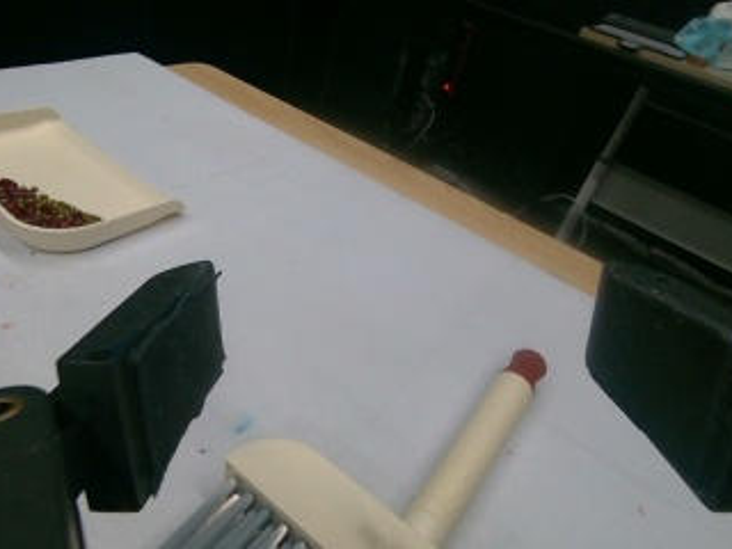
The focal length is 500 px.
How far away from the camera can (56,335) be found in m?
0.263

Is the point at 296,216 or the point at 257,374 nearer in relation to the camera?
the point at 257,374

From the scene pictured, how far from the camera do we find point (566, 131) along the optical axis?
1622 millimetres

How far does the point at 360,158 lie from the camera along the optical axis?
54.1cm

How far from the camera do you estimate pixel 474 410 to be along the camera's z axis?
284 millimetres

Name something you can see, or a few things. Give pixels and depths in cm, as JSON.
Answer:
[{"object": "brush", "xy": [470, 447], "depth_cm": 24.3}, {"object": "dustpan", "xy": [21, 142], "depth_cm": 39.7}]

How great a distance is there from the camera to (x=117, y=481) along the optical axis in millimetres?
68

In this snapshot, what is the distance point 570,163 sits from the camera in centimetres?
164.0

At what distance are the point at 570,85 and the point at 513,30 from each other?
623mm

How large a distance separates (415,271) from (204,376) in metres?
0.291

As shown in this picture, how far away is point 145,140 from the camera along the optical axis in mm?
440

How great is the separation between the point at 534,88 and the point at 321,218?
1526 millimetres

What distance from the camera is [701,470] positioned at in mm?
73

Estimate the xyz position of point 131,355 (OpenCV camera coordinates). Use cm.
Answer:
(-3.2, 1.1, 6.7)

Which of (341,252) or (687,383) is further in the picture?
(341,252)

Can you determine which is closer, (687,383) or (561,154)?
(687,383)

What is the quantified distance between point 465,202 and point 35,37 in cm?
108.1

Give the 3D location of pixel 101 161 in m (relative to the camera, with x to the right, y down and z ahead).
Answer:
(-0.213, -0.091, 0.398)
